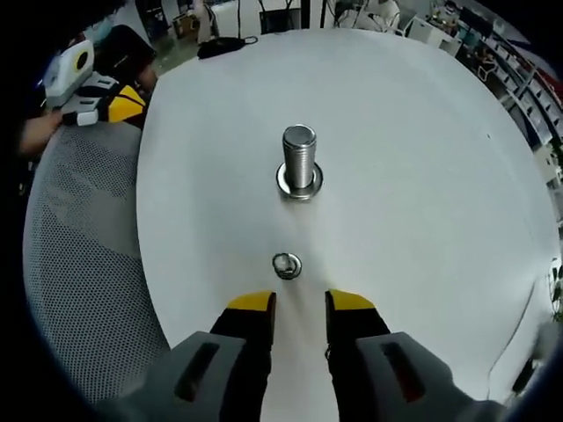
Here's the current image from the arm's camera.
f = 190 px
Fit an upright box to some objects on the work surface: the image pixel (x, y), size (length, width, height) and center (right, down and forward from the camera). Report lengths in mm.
- silver metal bolt: [299, 141]; [18, 16, 68]; [12, -29, 128] mm

